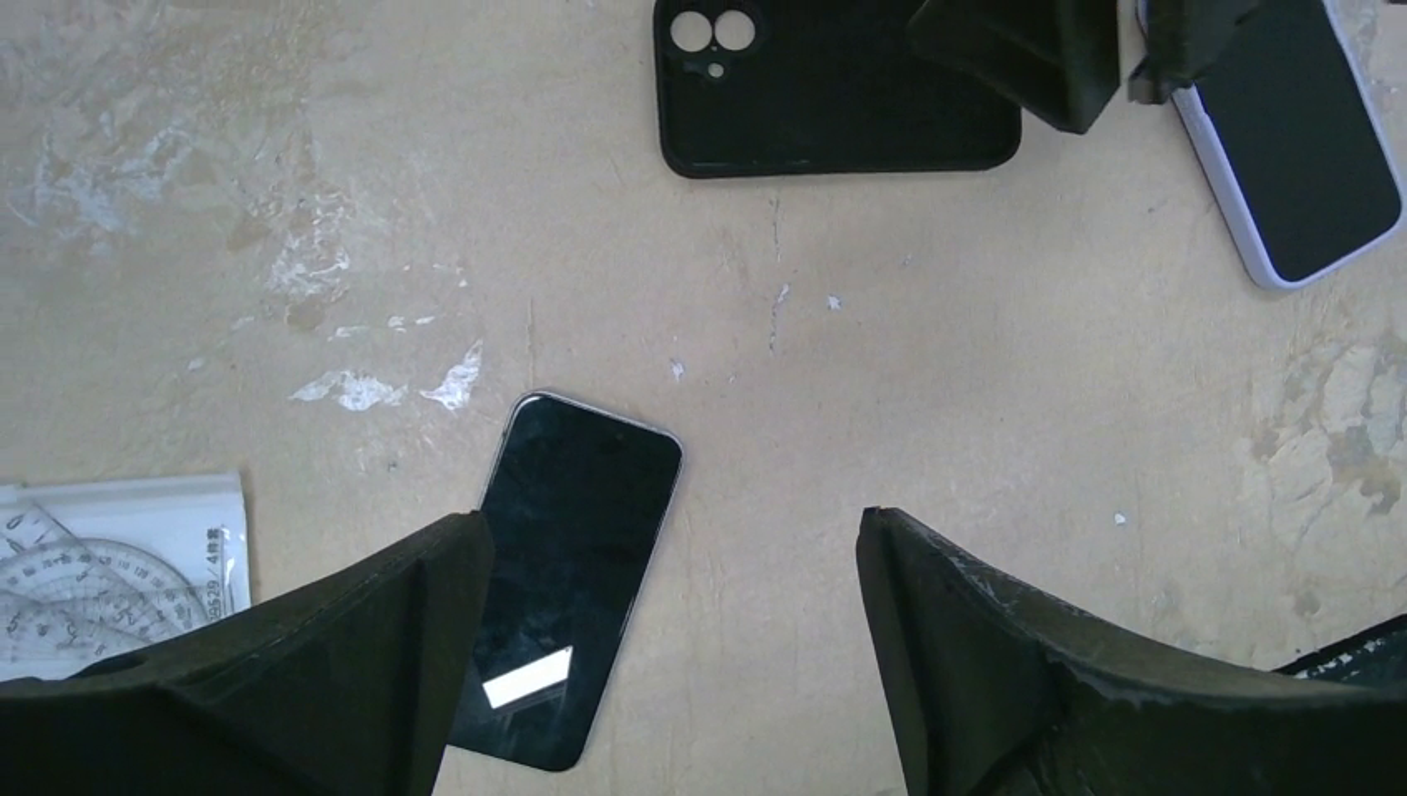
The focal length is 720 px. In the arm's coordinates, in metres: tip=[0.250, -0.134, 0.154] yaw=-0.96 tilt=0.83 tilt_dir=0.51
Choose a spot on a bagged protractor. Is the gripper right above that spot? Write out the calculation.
Bagged protractor: pixel (115, 554)
Where the gripper would land: (654, 466)
Error right in the image ≈ -0.201 m
Error up in the image ≈ -0.033 m
Image right, in the arm's axes = (cos(yaw), sin(yaw)) = (cos(-0.96), sin(-0.96)) = (0.574, -0.819)
Image up, in the arm's axes = (-sin(yaw), cos(yaw)) = (0.819, 0.574)
Move = error right · image right + error up · image up = -0.201 · (0.574, -0.819) + (-0.033) · (0.819, 0.574) = (-0.142, 0.146) m
Goal = tip + move = (0.250, -0.134) + (-0.142, 0.146) = (0.108, 0.012) m
Distance to move = √((-0.142)² + 0.146²) = 0.204 m
Lined up (within 0.02 m)? 0.204 ≥ 0.02, so no
